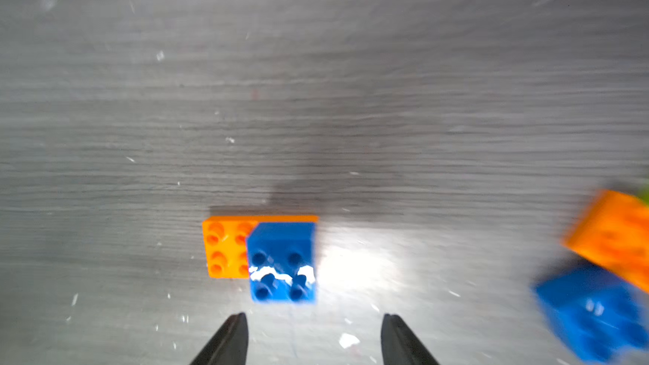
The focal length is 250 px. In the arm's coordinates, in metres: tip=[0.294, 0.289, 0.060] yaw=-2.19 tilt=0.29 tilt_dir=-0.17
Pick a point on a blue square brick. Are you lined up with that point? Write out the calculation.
Blue square brick: pixel (282, 263)
Going straight down, the gripper lands at: (336, 260)
Offset right in the image ≈ -0.021 m
Offset up in the image ≈ 0.013 m
Image right, in the arm's axes = (cos(yaw), sin(yaw)) = (cos(-2.19), sin(-2.19)) = (-0.580, -0.814)
Image up, in the arm's axes = (-sin(yaw), cos(yaw)) = (0.814, -0.580)
Move = offset right * image right + offset up * image up = -0.021 * (-0.580, -0.814) + 0.013 * (0.814, -0.580) = (0.023, 0.010) m
New position = tip + move = (0.294, 0.289) + (0.023, 0.010) = (0.317, 0.299) m
Distance to move = sqrt(0.023^2 + 0.010^2) = 0.025 m
Lined up (within 0.02 m)? 0.025 >= 0.02, so no
